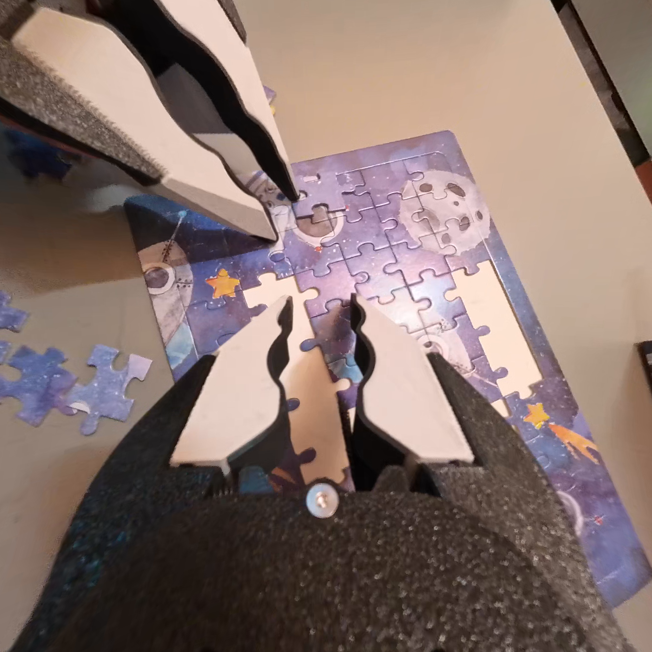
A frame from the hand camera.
[request] What is the depth value of pixel [618, 47]?
A. 11.1 centimetres
B. 23.2 centimetres
[reply] B
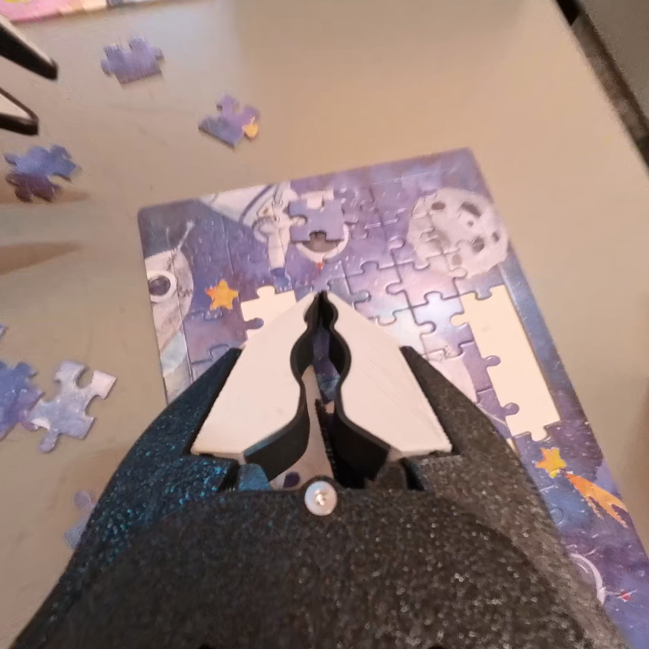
[request] What is the depth value of pixel [280, 432]?
A. 2.3 centimetres
B. 3.9 centimetres
C. 6.8 centimetres
[reply] C
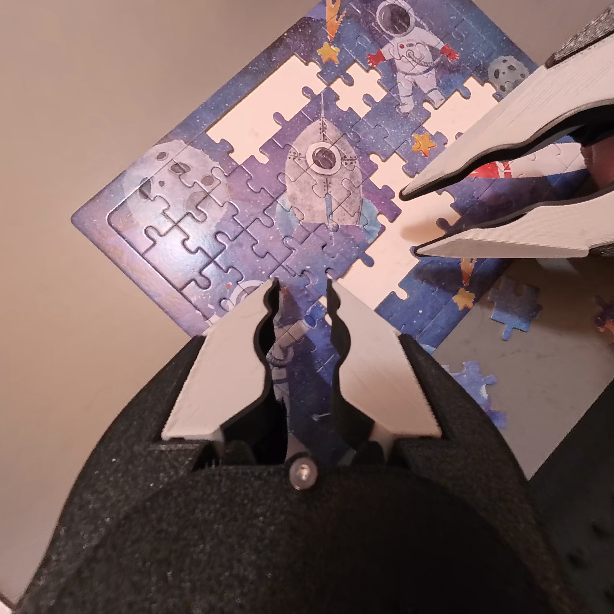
[request] What is the depth value of pixel [220, 218]?
A. 16.0 centimetres
B. 29.1 centimetres
C. 52.7 centimetres
[reply] A
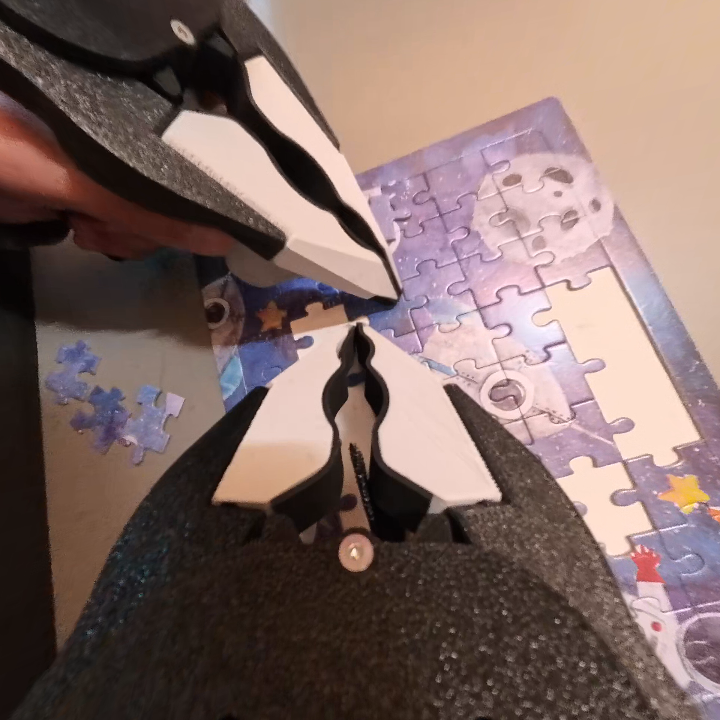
[request] What is the depth value of pixel [480, 144]?
A. 16.1 centimetres
B. 30.0 centimetres
C. 8.6 centimetres
D. 4.6 centimetres
[reply] A
